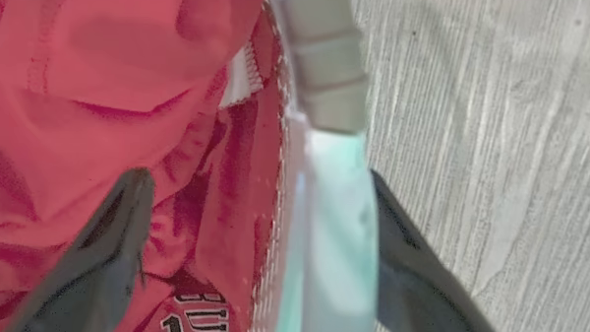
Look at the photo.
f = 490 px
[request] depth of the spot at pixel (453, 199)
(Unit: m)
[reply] 0.237
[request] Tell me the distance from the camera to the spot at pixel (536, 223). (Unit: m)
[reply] 0.239
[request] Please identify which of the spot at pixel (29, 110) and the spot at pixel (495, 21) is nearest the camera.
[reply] spot at pixel (29, 110)
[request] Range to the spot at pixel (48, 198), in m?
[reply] 0.161
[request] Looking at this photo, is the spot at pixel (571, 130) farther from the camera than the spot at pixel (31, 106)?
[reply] yes
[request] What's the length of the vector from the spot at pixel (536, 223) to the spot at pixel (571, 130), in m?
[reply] 0.045
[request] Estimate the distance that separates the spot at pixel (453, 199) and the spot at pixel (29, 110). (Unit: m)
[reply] 0.184
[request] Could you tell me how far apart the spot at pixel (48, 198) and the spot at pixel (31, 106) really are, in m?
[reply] 0.033
